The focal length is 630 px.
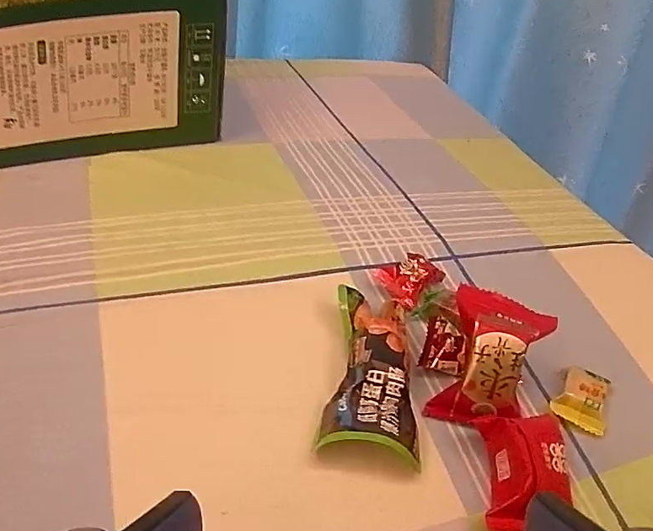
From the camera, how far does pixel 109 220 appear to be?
1.310 feet

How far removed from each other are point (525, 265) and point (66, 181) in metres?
0.33

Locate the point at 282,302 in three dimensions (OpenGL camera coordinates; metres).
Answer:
(-0.025, -0.020, -0.353)

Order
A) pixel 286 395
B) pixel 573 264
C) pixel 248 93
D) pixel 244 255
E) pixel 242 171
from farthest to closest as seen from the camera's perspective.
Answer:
1. pixel 248 93
2. pixel 242 171
3. pixel 573 264
4. pixel 244 255
5. pixel 286 395

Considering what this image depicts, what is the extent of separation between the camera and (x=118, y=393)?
28.7 cm

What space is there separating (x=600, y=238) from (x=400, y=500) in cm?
29.7

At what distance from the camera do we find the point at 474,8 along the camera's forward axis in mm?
770

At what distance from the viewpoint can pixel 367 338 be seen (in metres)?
0.30

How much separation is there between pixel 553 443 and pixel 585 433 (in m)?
0.05

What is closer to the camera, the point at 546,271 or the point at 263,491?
the point at 263,491

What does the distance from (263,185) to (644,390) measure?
0.956 ft

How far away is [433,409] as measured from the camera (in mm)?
299

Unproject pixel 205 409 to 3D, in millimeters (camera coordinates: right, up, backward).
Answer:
(-58, -66, -286)

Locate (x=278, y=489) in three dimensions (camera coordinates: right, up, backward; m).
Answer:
(-0.021, -0.094, -0.255)

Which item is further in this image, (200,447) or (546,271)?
(546,271)

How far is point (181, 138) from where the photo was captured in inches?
19.32

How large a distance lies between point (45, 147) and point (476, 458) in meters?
0.39

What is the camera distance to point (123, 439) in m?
0.27

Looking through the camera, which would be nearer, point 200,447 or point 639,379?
point 200,447

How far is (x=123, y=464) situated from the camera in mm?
255

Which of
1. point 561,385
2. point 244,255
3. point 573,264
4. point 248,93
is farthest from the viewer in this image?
point 248,93

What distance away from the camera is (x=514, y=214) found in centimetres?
46.8

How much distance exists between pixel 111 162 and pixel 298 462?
11.81 inches
